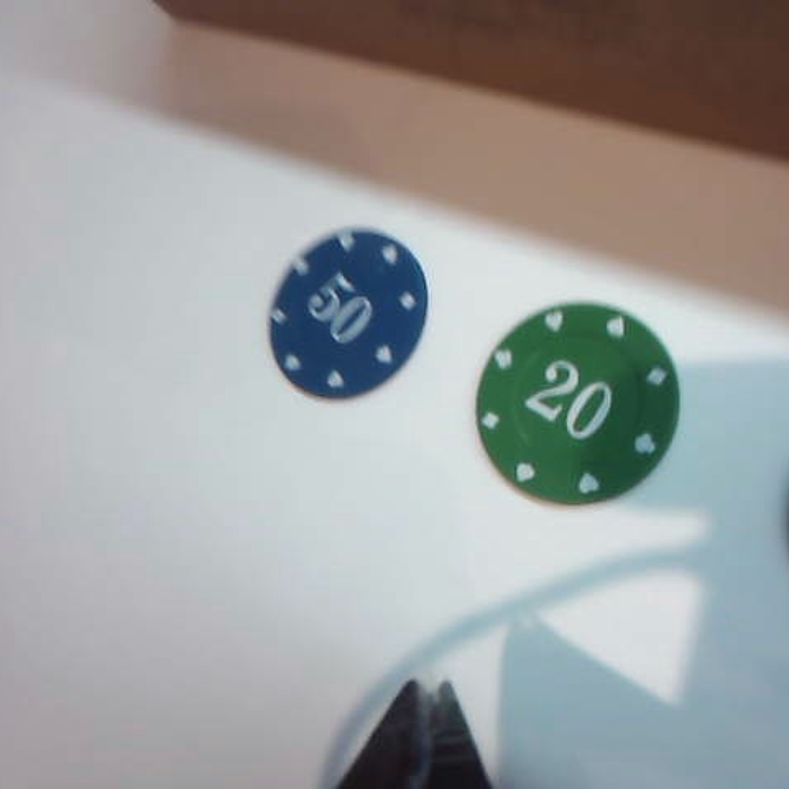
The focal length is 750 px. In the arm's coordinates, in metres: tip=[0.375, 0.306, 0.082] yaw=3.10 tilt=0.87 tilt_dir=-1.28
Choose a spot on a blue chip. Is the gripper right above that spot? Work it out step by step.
Blue chip: at (347, 316)
Going straight down, the gripper lands at: (528, 660)
Offset right in the picture ≈ -0.042 m
Offset up in the picture ≈ 0.068 m
Picture right, in the arm's axes = (cos(yaw), sin(yaw)) = (cos(3.10), sin(3.10)) = (-0.999, 0.042)
Picture up, in the arm's axes = (-sin(yaw), cos(yaw)) = (-0.042, -0.999)
Move = offset right × picture right + offset up × picture up = -0.042 × (-0.999, 0.042) + 0.068 × (-0.042, -0.999) = (0.039, -0.070) m
New position = tip + move = (0.375, 0.306) + (0.039, -0.070) = (0.414, 0.236) m
Length of the move = √(0.039² + (-0.070)²) = 0.080 m
Lined up (within 0.02 m)? 0.080 ≥ 0.02, so no
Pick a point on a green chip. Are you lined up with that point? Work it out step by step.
Green chip: at (577, 393)
Going straight down, the gripper lands at: (528, 660)
Offset right in the picture ≈ 0.009 m
Offset up in the picture ≈ 0.047 m
Picture right, in the arm's axes = (cos(yaw), sin(yaw)) = (cos(3.10), sin(3.10)) = (-0.999, 0.042)
Picture up, in the arm's axes = (-sin(yaw), cos(yaw)) = (-0.042, -0.999)
Move = offset right × picture right + offset up × picture up = 0.009 × (-0.999, 0.042) + 0.047 × (-0.042, -0.999) = (-0.011, -0.047) m
New position = tip + move = (0.375, 0.306) + (-0.011, -0.047) = (0.364, 0.259) m
Length of the move = √((-0.011)² + (-0.047)²) = 0.048 m
Lined up (within 0.02 m)? 0.048 ≥ 0.02, so no
